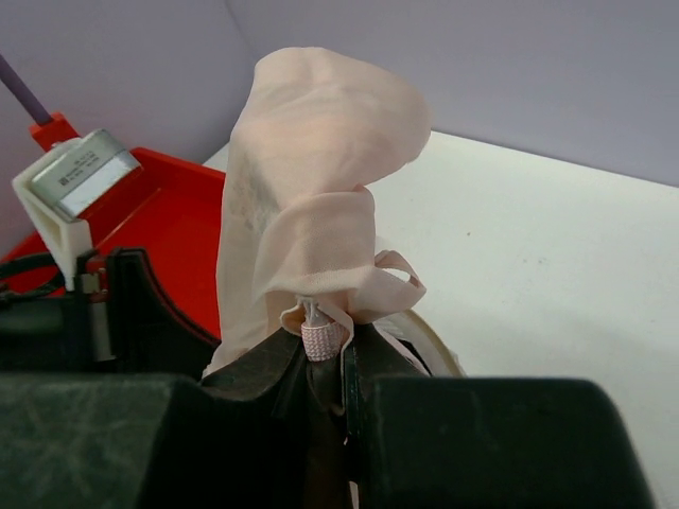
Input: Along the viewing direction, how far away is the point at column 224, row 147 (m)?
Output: ~0.752 m
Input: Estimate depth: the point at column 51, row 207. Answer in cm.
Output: ~18.3 cm
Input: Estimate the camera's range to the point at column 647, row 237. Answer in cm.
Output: ~39.9 cm
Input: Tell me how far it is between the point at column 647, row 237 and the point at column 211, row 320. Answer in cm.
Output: ~47.1 cm
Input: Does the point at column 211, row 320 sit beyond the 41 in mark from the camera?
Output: nope
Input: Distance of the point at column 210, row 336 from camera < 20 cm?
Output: nope
